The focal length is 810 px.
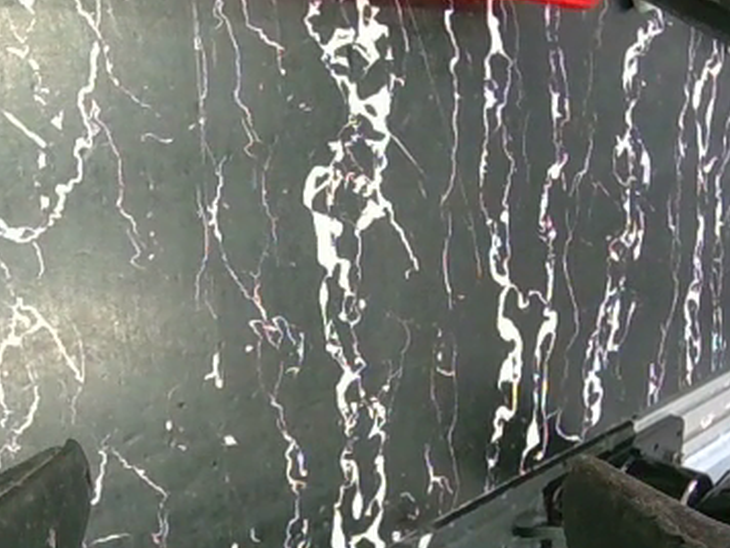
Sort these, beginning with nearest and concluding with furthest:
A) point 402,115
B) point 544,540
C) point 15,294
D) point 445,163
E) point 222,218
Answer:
point 15,294, point 222,218, point 402,115, point 445,163, point 544,540

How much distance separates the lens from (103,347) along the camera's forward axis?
1.019ft

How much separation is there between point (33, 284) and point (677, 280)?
525 mm

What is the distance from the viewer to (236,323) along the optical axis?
355mm

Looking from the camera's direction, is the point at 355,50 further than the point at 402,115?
No

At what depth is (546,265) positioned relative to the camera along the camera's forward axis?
52.3 cm

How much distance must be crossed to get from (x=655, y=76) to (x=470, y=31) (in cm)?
20.7

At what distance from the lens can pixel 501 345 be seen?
19.66 inches

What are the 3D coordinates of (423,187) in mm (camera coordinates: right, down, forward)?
(30, -44, 431)

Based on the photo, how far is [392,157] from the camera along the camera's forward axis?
0.412m

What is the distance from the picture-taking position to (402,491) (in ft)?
1.481

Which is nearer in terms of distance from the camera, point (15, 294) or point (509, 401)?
point (15, 294)

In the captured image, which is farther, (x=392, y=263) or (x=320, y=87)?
(x=392, y=263)

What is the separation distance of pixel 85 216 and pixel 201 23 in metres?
0.091

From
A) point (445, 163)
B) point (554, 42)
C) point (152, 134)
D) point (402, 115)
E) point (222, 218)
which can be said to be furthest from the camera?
point (554, 42)

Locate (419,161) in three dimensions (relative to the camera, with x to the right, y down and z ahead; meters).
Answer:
(0.028, -0.058, 0.426)

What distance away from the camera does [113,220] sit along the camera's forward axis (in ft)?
1.012

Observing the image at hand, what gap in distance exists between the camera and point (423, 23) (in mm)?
416

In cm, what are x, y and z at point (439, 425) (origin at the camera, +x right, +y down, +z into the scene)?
(4.4, 8.9, 46.7)

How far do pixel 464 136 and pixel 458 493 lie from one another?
0.697 ft

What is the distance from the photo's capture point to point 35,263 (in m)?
0.289

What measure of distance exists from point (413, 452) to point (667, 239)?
0.997 feet

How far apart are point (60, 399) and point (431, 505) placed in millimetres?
249
